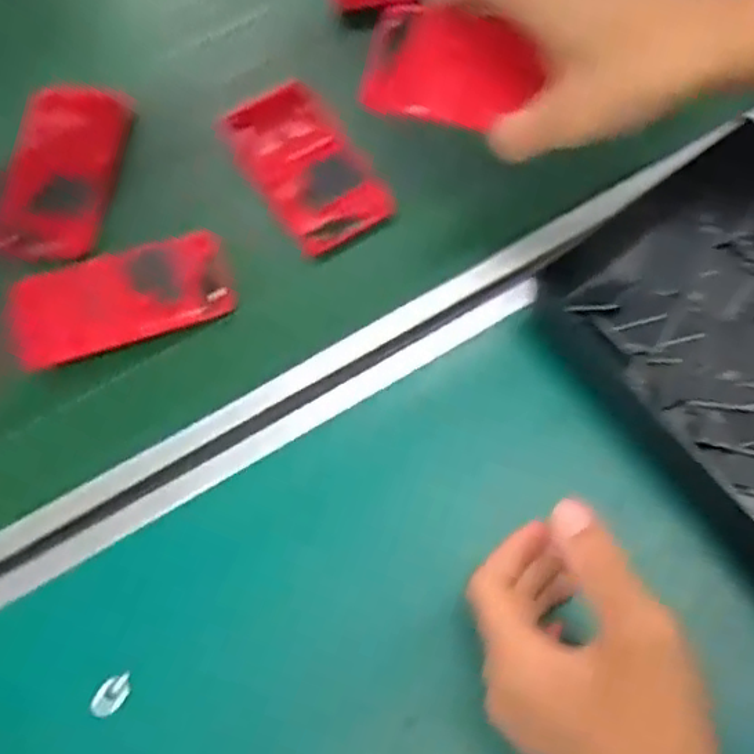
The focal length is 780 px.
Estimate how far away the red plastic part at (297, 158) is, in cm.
49.3
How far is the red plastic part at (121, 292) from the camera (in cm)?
46.2
